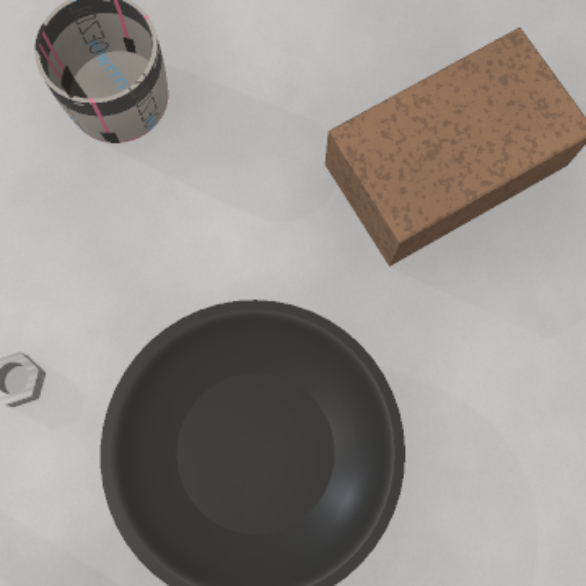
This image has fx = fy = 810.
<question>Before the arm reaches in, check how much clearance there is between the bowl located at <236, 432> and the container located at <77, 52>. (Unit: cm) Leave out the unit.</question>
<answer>7.5</answer>
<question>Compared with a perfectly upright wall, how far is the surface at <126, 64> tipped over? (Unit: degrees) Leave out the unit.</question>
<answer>90</answer>
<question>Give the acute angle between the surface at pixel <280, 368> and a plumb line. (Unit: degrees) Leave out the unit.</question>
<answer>64</answer>
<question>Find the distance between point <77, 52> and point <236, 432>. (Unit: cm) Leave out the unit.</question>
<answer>15.1</answer>
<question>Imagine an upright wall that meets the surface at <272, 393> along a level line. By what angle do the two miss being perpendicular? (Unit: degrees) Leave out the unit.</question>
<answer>0</answer>
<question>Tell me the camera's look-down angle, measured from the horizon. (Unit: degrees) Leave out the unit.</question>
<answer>76</answer>
